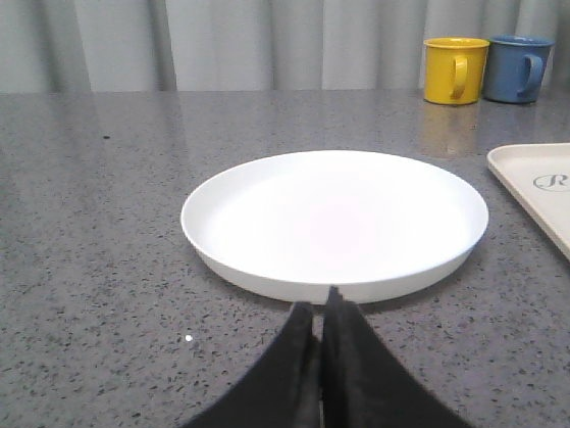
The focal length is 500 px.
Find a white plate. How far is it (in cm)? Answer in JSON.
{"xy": [334, 220], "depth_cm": 32.8}
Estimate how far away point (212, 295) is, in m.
0.253
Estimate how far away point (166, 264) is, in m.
0.282
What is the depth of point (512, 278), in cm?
26.2
